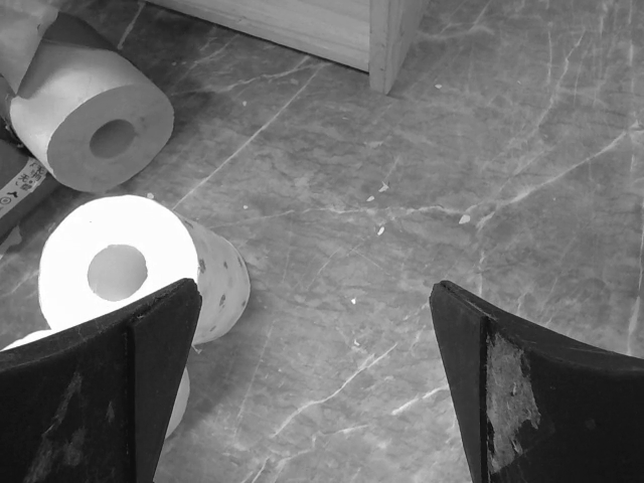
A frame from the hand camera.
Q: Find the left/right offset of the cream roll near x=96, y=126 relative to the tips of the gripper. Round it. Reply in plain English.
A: Roughly 19 cm left.
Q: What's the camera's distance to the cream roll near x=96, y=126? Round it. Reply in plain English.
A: I'd say 32 cm.
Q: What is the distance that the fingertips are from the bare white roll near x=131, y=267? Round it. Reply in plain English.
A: It measures 17 cm.
